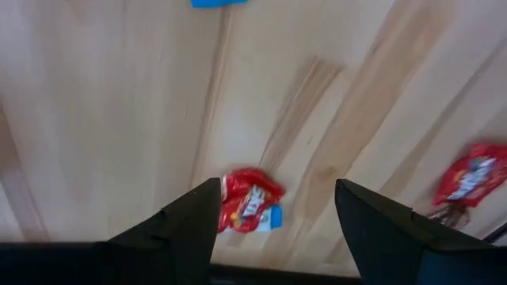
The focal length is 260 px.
Input: Project the fingertip-to-red candy packet located at (252, 192) vector onto the approach axis: how long is it? No need to be exact.
Output: Roughly 102 millimeters ahead of the tips.
Input: How far do I need to slide sideways to line up with the red candy packet located at (252, 192)? No need to be exact.
Output: Approximately 14 millimeters to the left.
Input: How far up or down in the gripper frame must the TCP shift to be aligned with the red candy packet located at (252, 192)? No need to be exact.
Output: Target offset 62 millimeters down.
